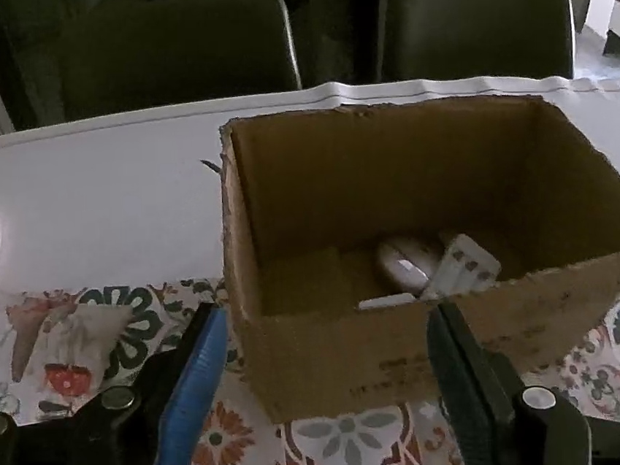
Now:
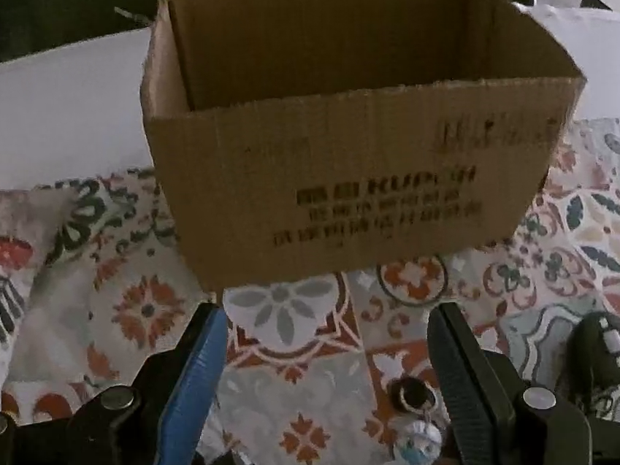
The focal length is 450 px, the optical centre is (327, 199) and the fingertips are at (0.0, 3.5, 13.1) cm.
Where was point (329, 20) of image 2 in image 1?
[398, 147]
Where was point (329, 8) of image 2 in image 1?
[399, 136]
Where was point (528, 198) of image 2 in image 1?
[586, 330]
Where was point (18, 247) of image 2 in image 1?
[77, 375]
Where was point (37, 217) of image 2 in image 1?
[93, 339]
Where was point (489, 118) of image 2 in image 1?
[567, 291]
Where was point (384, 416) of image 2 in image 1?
out of view
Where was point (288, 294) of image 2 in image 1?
[354, 425]
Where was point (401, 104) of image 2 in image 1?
[492, 296]
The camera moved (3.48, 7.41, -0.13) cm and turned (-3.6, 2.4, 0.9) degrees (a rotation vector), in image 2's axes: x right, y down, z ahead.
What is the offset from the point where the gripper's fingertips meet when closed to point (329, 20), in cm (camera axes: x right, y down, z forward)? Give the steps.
Match in image 1: (398, 147)
Lens distortion: too large to triangulate
Depth ≈ 30.8 cm
Right of the camera ≈ 0.2 cm
Down from the camera ≈ -12.9 cm
Offset = (right, down, depth) - fingertips = (0.2, -12.9, 30.8) - (0.0, 3.5, 13.1) = (0.2, -16.4, 17.7) cm
Between the fingers? no
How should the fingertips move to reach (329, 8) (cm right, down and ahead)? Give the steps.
Match in image 1: (399, 136)
Lens distortion: too large to triangulate
Depth ≈ 30.0 cm
Right of the camera ≈ 0.2 cm
Down from the camera ≈ -13.6 cm
Offset = (right, down, depth) - fingertips = (0.2, -13.6, 30.0) - (0.0, 3.5, 13.1) = (0.2, -17.1, 16.9) cm
Between the fingers? no
